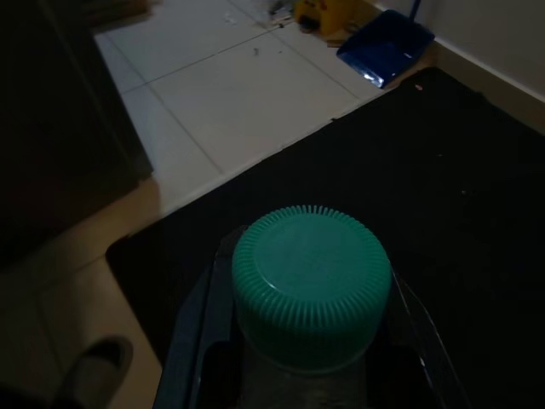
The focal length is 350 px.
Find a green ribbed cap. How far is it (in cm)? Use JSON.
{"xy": [312, 276], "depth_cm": 6.5}
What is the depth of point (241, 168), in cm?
106.9
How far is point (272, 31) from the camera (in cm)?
148.9
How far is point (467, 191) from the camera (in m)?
1.00
